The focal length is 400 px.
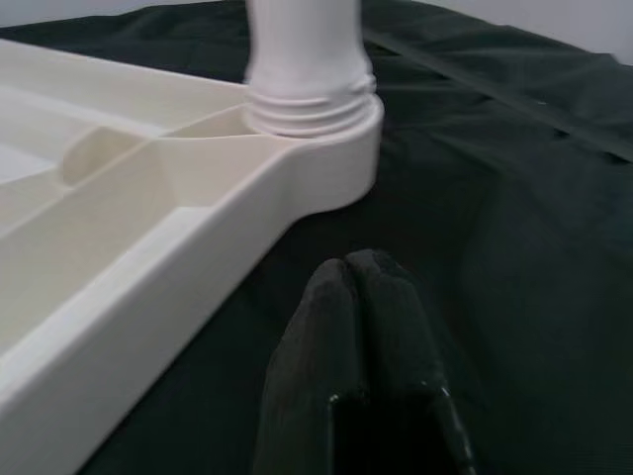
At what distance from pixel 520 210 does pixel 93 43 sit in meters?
0.313

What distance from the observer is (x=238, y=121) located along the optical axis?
0.170 m

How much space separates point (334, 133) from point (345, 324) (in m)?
0.099

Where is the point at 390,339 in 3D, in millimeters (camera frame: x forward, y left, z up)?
(62, -12, -17)

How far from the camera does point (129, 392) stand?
0.111m

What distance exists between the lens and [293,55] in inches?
5.48

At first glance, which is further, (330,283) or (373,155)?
(373,155)

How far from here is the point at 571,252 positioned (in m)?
0.137

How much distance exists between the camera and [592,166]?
170 millimetres

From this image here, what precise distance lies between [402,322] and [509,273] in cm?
7.8

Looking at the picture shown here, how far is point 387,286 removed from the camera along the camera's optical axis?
7.2cm

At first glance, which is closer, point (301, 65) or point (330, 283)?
point (330, 283)

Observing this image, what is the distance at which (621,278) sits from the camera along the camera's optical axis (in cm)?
12.7

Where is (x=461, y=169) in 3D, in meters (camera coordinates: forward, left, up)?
(0.174, -0.064, 0.027)

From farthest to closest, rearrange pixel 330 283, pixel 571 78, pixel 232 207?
1. pixel 571 78
2. pixel 232 207
3. pixel 330 283

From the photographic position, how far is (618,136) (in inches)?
7.44

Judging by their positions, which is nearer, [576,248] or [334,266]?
[334,266]

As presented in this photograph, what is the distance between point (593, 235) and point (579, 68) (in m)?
0.165

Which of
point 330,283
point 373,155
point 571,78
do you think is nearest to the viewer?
point 330,283

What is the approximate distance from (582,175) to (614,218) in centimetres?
2.6

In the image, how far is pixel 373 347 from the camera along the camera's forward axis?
0.062 metres

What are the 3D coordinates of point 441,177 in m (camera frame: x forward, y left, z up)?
(0.172, -0.054, 0.024)
